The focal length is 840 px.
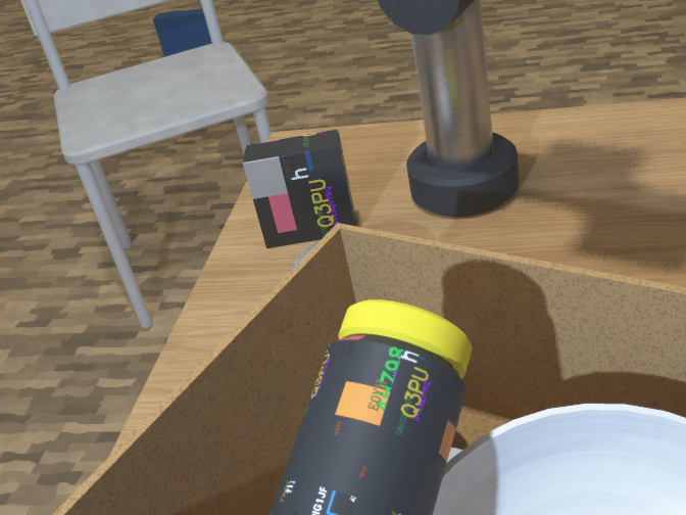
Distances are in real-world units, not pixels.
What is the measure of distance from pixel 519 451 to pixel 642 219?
321 mm

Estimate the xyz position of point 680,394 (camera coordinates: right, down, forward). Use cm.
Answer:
(16.8, 6.8, 41.4)

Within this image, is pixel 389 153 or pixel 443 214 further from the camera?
pixel 389 153

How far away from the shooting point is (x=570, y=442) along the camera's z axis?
37.8 cm

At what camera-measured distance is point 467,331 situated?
0.47m

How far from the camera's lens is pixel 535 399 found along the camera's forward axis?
0.47 metres

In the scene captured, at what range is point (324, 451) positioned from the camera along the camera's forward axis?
31.2cm

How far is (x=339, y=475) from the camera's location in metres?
0.30

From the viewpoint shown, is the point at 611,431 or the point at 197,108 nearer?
the point at 611,431

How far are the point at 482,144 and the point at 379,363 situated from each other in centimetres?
38.4

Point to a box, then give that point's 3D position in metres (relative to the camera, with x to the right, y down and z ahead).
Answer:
(299,187), at (-0.034, -0.055, 0.665)

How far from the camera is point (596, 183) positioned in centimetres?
68.8

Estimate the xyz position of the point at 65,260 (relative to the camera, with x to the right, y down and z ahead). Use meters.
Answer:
(-0.741, 0.007, 2.277)

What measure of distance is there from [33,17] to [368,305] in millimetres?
1812

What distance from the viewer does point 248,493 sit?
44.6 cm

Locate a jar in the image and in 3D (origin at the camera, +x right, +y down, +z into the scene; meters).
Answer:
(379,416), at (0.013, 0.059, 0.313)

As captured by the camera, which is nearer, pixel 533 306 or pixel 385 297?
pixel 533 306

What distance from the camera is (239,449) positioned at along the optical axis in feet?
1.42

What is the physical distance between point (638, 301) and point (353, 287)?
0.17 meters
